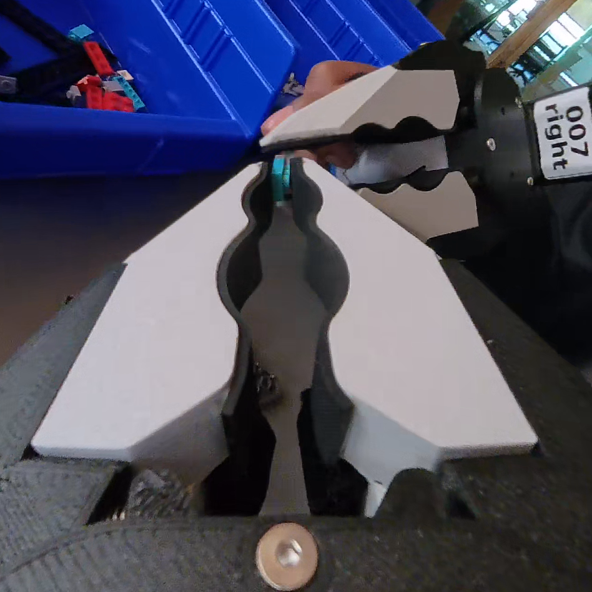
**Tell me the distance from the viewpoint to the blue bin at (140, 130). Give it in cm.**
The depth is 21.2 cm.

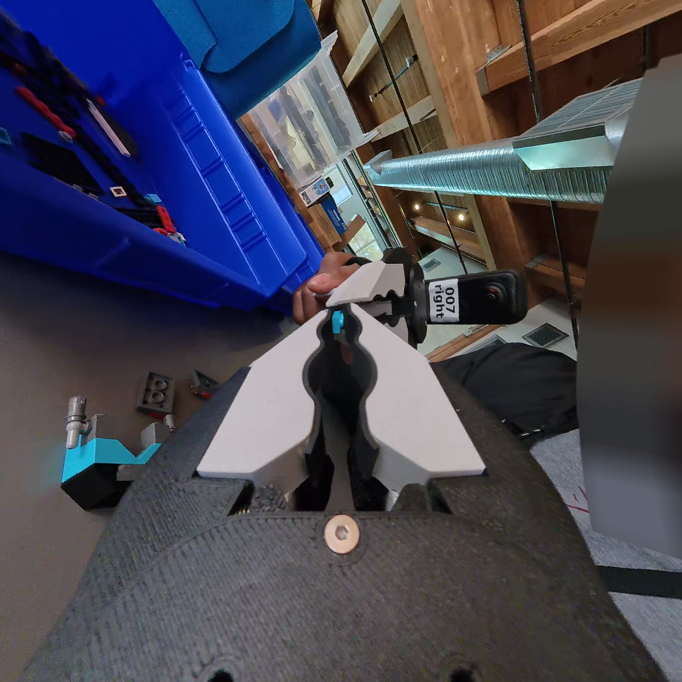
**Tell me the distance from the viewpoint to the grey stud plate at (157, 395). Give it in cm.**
The depth is 15.7 cm.

